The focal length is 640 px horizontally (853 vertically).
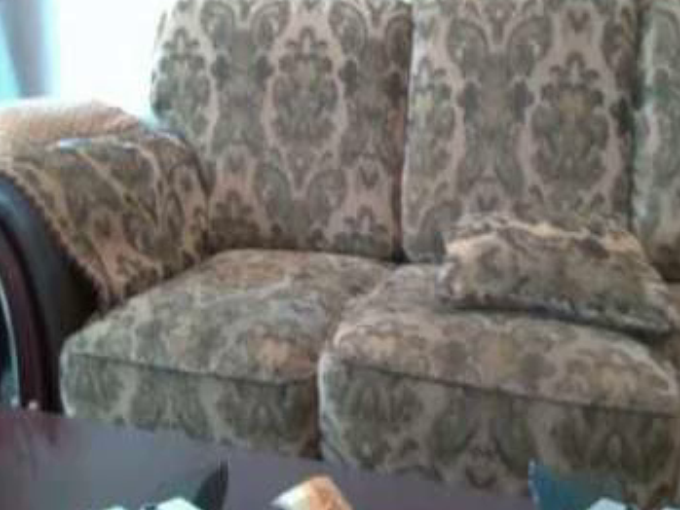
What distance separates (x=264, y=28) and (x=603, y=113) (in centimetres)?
87.1

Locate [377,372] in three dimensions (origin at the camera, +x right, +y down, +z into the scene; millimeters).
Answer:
(59, 142, 1016)

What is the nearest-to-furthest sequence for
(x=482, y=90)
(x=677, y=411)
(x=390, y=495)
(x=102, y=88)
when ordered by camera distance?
(x=390, y=495)
(x=677, y=411)
(x=482, y=90)
(x=102, y=88)

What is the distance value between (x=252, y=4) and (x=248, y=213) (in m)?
0.42

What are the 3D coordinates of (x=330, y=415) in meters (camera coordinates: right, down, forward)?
(-0.017, 0.200, 1.048)

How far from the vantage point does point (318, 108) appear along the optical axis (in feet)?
5.42

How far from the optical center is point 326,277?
1.42 metres

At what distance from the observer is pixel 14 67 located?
230.8cm

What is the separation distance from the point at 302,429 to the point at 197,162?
860mm

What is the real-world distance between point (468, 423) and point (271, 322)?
15.93 inches

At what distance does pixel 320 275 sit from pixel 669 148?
0.81m

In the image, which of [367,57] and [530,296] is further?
[367,57]

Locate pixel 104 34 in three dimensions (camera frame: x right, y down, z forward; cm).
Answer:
(-80.8, -56.8, 217.7)

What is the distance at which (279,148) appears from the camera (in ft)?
5.50

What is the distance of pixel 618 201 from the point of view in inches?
56.96

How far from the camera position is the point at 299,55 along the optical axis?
5.472 ft

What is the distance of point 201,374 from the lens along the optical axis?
3.647 ft

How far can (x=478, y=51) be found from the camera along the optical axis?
1.53m

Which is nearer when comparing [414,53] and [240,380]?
[240,380]

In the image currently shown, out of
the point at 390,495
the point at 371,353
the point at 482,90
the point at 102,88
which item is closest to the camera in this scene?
the point at 390,495

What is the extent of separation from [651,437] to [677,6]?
861 millimetres

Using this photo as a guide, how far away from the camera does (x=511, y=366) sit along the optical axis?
3.216ft

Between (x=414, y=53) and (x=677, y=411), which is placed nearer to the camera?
(x=677, y=411)
